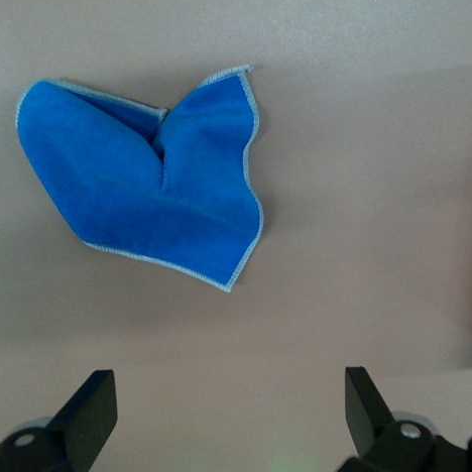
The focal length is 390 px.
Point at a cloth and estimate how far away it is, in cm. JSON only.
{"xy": [150, 179], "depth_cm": 29.0}
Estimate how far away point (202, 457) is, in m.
0.522
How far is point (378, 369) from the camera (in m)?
0.455
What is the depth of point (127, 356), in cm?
44.6
